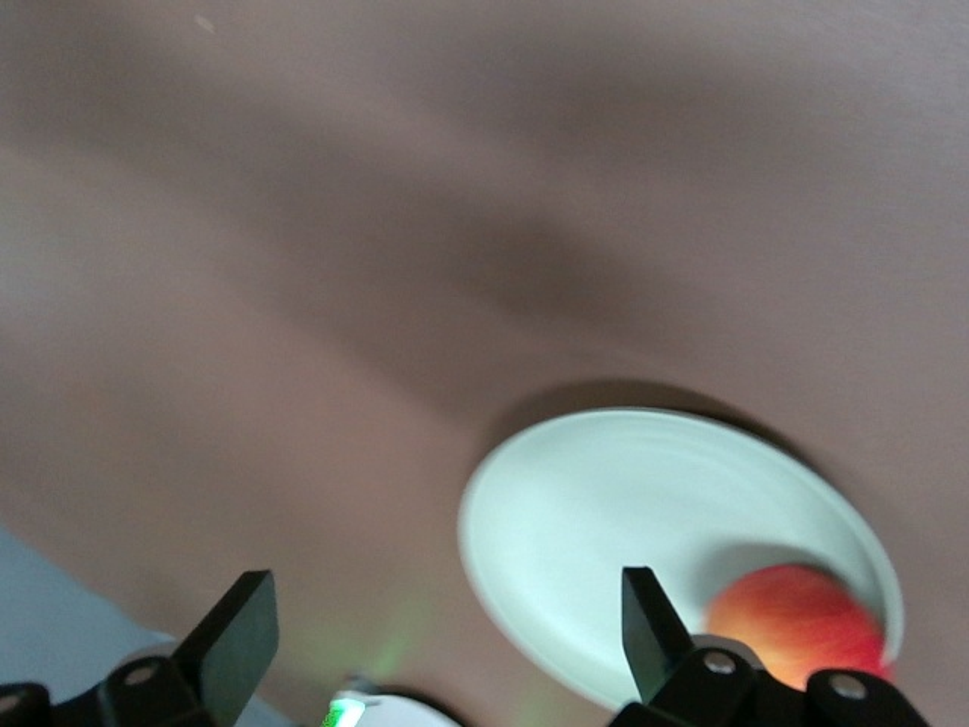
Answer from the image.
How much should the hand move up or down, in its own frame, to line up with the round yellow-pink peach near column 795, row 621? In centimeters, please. 6.2 cm down
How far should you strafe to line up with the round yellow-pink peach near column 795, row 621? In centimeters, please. 14.6 cm right
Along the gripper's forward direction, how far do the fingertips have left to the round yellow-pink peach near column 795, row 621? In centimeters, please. Around 8.1 cm
